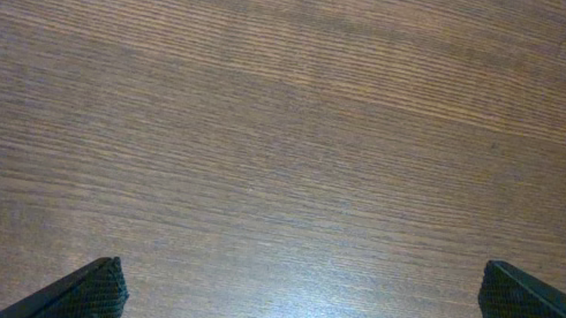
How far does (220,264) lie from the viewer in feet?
0.816

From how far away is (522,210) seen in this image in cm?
27.6

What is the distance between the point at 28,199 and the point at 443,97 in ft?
0.916

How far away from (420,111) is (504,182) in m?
0.086

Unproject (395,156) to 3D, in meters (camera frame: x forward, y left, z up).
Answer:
(0.260, -0.080, 0.002)

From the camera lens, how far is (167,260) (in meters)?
0.244

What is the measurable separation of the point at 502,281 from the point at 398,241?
0.606 ft

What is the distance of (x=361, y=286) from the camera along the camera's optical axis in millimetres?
262

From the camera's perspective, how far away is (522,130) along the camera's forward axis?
0.272 m

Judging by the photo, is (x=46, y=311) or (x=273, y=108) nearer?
(x=46, y=311)

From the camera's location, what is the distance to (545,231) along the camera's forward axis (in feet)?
0.916

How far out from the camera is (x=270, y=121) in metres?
0.248

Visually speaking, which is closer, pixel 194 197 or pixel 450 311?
pixel 194 197

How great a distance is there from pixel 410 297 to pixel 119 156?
0.220 metres

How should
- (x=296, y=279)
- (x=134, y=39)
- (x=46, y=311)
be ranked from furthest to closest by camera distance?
1. (x=296, y=279)
2. (x=134, y=39)
3. (x=46, y=311)

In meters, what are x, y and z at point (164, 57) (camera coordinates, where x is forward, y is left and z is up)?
(0.236, 0.075, 0.065)

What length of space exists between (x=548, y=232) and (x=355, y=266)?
15.5 cm

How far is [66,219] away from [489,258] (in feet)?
0.955

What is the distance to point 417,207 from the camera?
0.264 metres

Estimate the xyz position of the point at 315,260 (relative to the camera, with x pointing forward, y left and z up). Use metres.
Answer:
(0.257, -0.022, -0.069)

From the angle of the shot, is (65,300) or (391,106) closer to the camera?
(65,300)

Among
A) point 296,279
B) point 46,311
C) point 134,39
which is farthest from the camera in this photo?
point 296,279

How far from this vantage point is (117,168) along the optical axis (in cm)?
23.7
